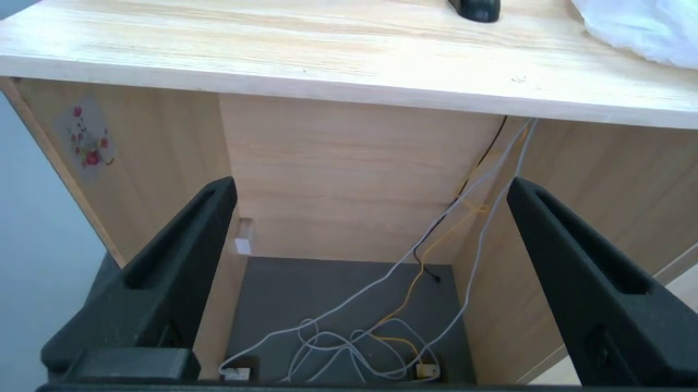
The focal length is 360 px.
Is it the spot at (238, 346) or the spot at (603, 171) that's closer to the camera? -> spot at (603, 171)
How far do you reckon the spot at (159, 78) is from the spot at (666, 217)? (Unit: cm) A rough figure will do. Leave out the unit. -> 67
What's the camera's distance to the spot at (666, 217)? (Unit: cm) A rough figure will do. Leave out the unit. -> 52
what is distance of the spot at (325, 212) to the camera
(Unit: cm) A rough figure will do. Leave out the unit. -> 111
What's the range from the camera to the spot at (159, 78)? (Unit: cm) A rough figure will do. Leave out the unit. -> 26
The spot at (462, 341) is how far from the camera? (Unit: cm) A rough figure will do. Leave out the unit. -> 114
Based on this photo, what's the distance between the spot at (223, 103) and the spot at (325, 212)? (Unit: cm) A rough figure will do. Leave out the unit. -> 44
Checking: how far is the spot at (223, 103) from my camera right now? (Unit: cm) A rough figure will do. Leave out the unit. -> 84
